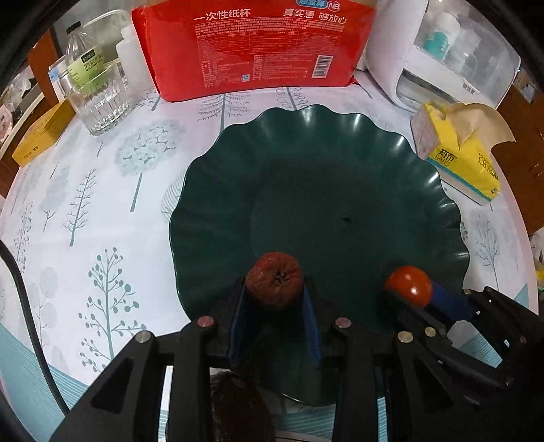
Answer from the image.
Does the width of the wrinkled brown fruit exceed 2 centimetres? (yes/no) Yes.
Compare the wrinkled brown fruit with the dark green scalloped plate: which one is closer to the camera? That's the wrinkled brown fruit.
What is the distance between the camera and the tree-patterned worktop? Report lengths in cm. 16.1 centimetres from the camera.
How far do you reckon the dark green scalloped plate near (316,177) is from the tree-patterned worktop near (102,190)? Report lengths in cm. Estimated: 21.1 centimetres.
